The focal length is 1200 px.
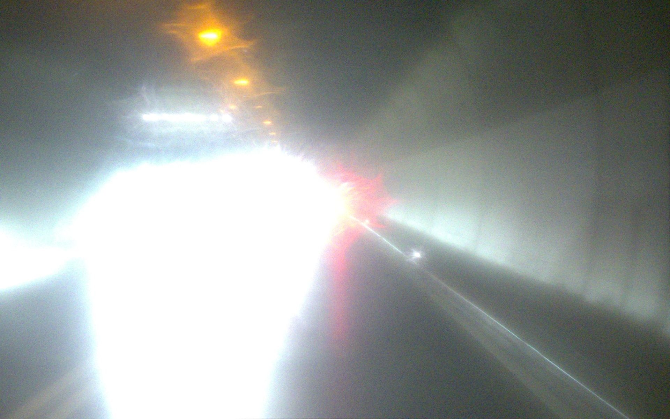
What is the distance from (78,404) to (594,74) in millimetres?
8591

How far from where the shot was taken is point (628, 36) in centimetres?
1285

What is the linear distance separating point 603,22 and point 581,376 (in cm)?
564

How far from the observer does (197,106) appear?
34926 mm

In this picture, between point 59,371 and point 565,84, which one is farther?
point 565,84

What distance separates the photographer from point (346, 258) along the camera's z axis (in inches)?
1218

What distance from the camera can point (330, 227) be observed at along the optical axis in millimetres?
30895

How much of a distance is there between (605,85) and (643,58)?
228 cm

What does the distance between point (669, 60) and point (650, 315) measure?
2.45 meters

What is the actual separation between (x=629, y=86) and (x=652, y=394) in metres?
6.06

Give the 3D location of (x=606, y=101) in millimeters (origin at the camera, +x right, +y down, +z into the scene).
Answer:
(3155, -1192, 13775)

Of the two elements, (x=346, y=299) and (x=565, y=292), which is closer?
(x=565, y=292)

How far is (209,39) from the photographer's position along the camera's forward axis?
2603 centimetres

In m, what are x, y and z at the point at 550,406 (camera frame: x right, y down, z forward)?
(1.56, 1.43, 8.56)

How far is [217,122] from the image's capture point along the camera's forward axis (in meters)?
34.3

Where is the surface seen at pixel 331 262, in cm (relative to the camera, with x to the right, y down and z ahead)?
(-3, 147, 3101)

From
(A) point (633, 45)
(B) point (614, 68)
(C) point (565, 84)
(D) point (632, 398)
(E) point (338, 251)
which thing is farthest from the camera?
(E) point (338, 251)

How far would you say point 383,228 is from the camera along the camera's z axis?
102ft

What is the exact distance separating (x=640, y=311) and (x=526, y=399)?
3792 millimetres

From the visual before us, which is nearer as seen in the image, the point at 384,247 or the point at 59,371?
the point at 59,371

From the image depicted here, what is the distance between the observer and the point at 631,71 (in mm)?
13457

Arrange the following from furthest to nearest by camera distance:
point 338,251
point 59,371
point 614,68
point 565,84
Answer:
point 338,251 → point 565,84 → point 614,68 → point 59,371

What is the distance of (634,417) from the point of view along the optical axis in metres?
7.33
